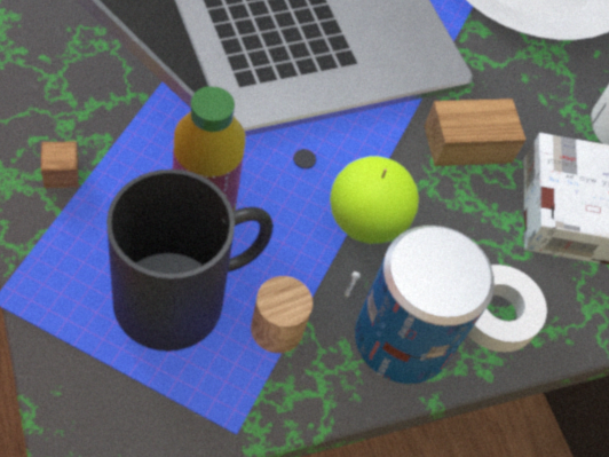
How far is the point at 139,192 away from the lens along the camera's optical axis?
2.015ft

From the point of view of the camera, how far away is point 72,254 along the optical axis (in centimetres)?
69.3

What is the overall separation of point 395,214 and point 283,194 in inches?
4.11

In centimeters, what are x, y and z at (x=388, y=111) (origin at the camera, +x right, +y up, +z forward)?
(7.4, 10.2, 81.0)

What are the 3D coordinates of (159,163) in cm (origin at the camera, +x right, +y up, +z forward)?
(-11.9, 5.4, 74.8)

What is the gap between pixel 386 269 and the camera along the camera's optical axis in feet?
1.980

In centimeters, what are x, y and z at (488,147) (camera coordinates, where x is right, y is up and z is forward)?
(15.3, 6.8, 77.5)

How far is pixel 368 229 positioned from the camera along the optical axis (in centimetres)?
69.6

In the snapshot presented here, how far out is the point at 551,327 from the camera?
0.724m

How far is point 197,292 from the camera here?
0.596 metres

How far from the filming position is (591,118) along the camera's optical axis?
2.734 feet

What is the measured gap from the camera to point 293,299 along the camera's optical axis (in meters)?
0.648

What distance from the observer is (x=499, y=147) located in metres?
0.777
